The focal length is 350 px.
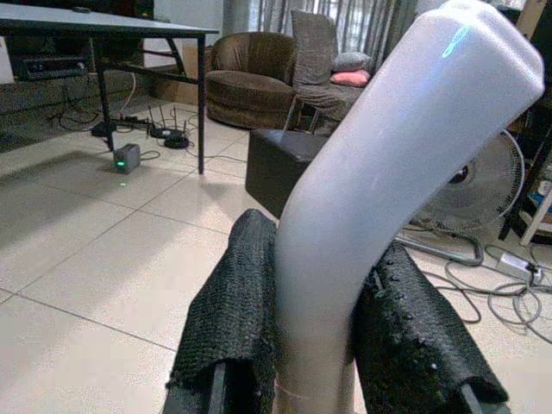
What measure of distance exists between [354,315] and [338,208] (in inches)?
0.94

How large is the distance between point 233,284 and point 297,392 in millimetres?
37

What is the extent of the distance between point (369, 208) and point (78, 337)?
927 mm

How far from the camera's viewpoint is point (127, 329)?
0.838 m

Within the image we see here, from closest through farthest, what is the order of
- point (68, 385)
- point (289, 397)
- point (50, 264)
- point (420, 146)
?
point (420, 146)
point (289, 397)
point (68, 385)
point (50, 264)

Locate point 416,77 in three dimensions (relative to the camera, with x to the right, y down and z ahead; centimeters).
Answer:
(2.5, -2.3, 6.2)

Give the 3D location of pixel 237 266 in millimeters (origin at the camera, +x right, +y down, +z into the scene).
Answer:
(-8, 12, 68)

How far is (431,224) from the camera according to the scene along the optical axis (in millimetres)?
1377

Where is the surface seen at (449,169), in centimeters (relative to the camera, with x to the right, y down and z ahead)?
(3.2, -0.7, 6.4)

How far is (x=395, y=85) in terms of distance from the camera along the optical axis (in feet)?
0.208

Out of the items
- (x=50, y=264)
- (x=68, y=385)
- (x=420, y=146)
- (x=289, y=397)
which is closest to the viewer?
(x=420, y=146)

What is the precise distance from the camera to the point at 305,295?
0.070m

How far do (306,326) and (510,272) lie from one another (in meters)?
1.406

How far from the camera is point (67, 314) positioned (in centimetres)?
85.0

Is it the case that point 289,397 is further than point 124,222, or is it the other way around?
point 124,222

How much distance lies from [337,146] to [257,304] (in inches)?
1.32

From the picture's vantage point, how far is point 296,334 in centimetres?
7.5

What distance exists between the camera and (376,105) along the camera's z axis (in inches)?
2.56

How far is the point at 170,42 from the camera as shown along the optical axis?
4.183ft

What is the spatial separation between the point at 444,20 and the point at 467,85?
0.013 m

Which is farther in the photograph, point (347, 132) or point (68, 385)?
point (68, 385)

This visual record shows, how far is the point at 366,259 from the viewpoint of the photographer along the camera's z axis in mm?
67

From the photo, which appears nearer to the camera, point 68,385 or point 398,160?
point 398,160
